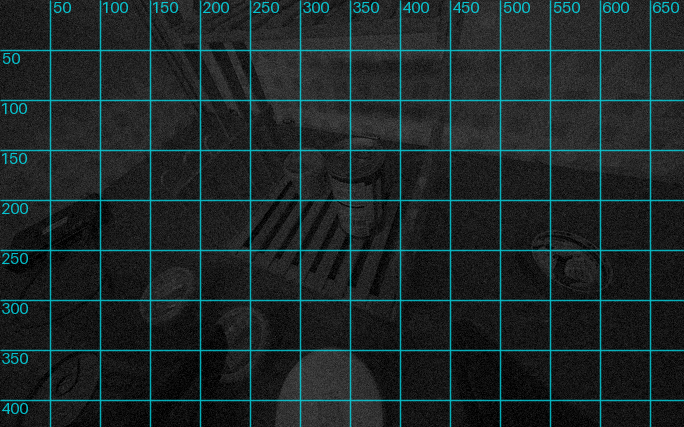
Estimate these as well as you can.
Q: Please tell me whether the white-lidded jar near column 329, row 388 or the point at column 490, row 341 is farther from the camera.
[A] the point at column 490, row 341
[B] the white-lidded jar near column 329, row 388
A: [B]
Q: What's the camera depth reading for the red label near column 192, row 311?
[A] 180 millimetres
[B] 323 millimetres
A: [B]
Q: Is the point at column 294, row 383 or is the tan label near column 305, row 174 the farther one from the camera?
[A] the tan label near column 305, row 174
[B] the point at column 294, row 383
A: [A]
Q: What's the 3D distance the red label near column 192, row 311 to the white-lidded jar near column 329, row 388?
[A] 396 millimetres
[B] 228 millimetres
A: [B]
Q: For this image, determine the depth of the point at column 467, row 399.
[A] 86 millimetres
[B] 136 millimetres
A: [A]
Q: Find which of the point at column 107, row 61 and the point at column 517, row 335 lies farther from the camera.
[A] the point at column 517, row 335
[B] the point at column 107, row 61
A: [B]
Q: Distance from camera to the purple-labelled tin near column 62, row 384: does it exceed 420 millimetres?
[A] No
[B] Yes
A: [A]
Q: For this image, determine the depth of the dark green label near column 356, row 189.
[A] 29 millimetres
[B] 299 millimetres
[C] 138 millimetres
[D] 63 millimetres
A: [B]
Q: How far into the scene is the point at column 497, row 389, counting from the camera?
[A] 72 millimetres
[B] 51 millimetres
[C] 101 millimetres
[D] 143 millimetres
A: [A]
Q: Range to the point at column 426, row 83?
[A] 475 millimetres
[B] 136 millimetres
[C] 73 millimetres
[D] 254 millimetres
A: [A]
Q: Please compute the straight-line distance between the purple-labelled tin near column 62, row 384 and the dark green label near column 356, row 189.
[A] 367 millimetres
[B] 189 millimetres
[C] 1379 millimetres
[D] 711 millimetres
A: [A]
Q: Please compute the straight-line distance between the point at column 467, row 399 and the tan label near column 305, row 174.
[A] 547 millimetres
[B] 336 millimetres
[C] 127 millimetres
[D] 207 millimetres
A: [B]
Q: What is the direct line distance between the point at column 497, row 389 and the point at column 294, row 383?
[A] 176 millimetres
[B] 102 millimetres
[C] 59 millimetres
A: [A]
